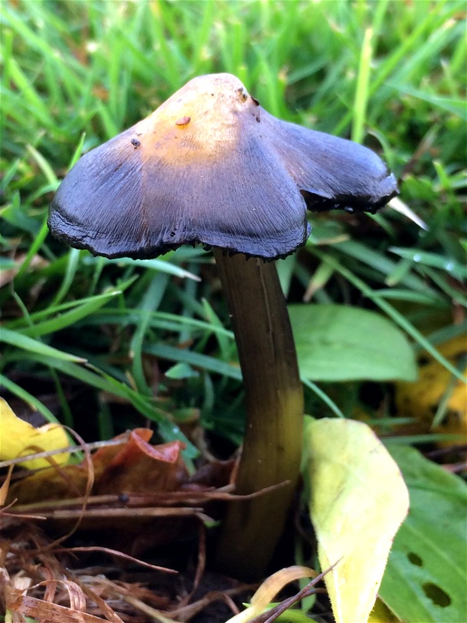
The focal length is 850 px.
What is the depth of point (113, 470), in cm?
13.5
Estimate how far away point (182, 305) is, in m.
0.164
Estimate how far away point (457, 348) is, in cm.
16.5
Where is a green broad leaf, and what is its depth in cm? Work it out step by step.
Location: (349, 344)
Edge pixels: (292, 329), (414, 363)
Apparent span = sqrt((414 - 292)^2 + (363 - 329)^2) = 127 px
True span ≈ 2.3 cm
Distance = focal length * true span / apparent span = 850 * 2.3 / 127 = 15.4 cm
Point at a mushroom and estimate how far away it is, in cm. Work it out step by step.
Location: (246, 229)
Edge pixels: (192, 81), (266, 564)
Apparent span = sqrt((266 - 192)^2 + (564 - 81)^2) = 489 px
True span ≈ 6.7 cm
Distance = focal length * true span / apparent span = 850 * 6.7 / 489 = 11.6 cm
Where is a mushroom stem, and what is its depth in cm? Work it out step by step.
Location: (263, 415)
Edge pixels: (255, 578), (261, 261)
Apparent span = sqrt((261 - 255)^2 + (578 - 261)^2) = 317 px
True span ≈ 4.9 cm
Distance = focal length * true span / apparent span = 850 * 4.9 / 317 = 13.1 cm
